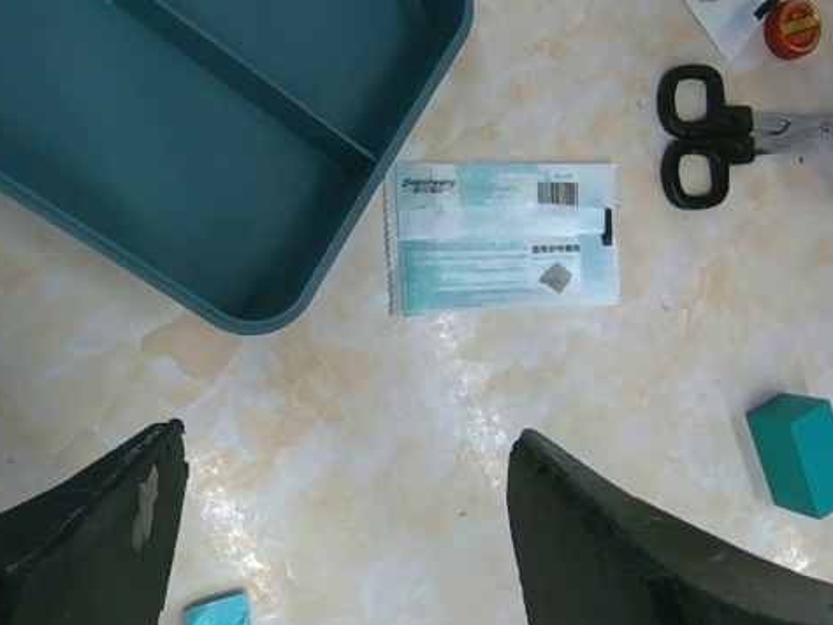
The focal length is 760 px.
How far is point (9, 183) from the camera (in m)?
0.224
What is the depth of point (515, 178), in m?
0.308
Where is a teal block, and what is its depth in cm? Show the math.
Pixel: (795, 429)
Endpoints: (783, 394), (822, 517)
Apparent size = sqrt((822 - 783)**2 + (517 - 394)**2) = 129 px
Actual size ~ 5.7 cm
Depth = focal length * actual size / apparent size = 760 * 5.7 / 129 = 33.6 cm
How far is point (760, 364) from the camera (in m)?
0.354
